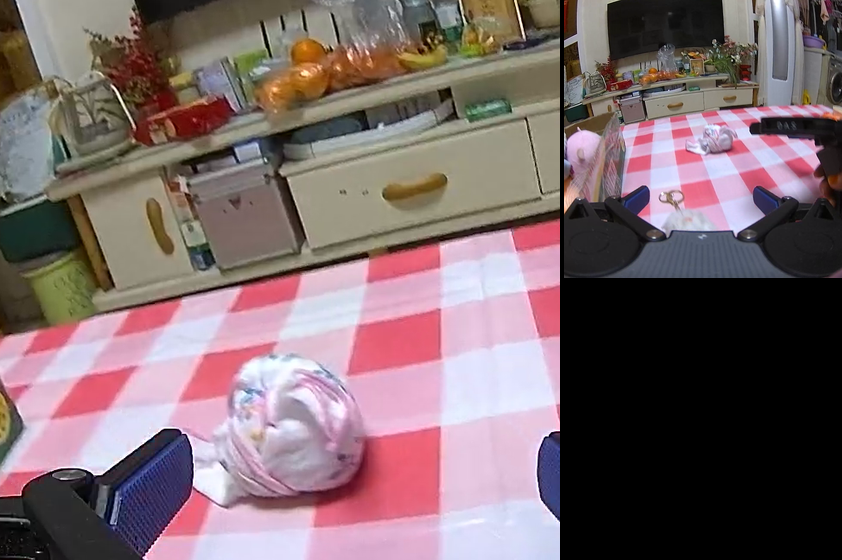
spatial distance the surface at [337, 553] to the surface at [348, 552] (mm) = 4
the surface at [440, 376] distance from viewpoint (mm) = 282
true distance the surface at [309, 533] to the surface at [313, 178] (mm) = 1056
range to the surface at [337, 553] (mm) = 209
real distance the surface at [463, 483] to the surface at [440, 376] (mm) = 72
